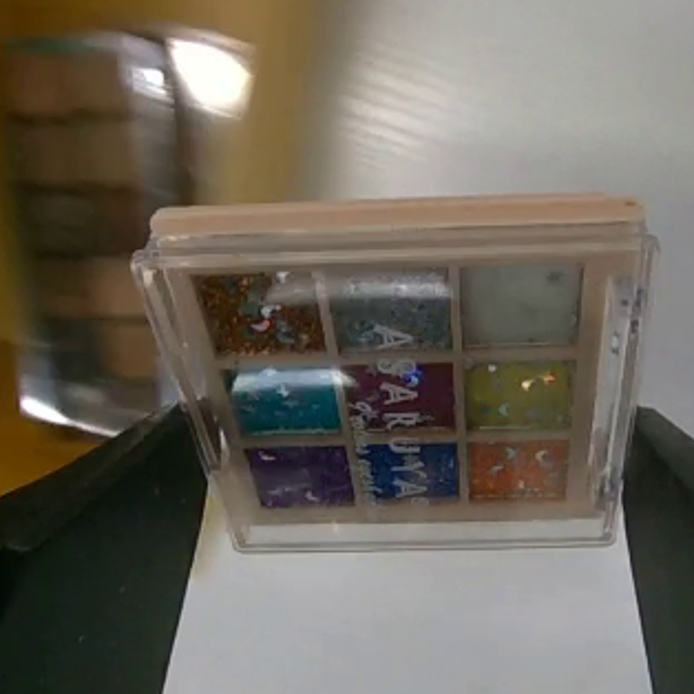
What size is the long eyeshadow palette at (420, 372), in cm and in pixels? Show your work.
Actual span ≈ 6.8 cm
Edges: (175, 377), (633, 368)
Apparent span = √((633 − 175)² + (377 − 368)²) = 458 px
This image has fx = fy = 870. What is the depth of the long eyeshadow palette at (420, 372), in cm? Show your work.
Distance = focal length × actual span / apparent span = 870 × 6.8 / 458 = 12.9 cm
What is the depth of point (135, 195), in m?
0.285
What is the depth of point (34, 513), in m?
0.094
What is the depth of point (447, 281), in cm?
11.8
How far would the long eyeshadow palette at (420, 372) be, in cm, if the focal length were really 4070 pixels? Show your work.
Distance = focal length × actual span / apparent span = 4070 × 6.8 / 458 = 60.4 cm
